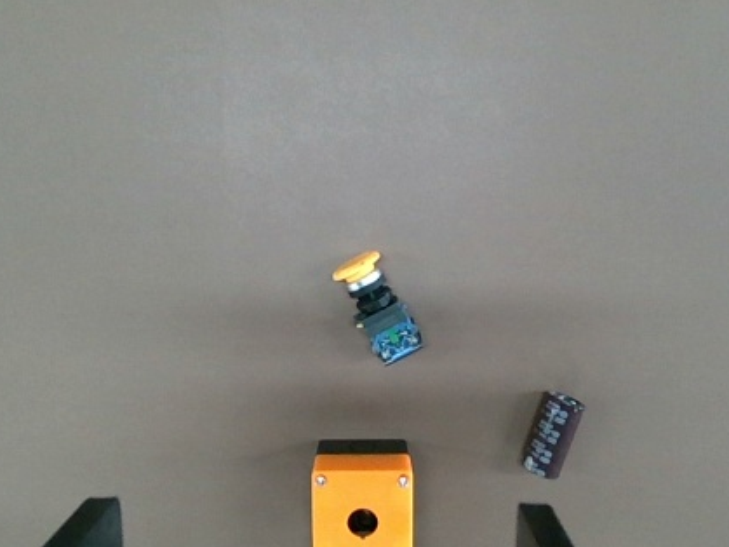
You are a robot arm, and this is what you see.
If this photo were mirrored by mistake, on which side of the black cylinder near (552, 432) would the orange-yellow capped button near (380, 307) appear, left or right? -> right
Pushing the black cylinder near (552, 432) in a straight line until it touches the orange-yellow capped button near (380, 307): which way does the black cylinder near (552, 432) travel in the camera's view, right or left? -> left
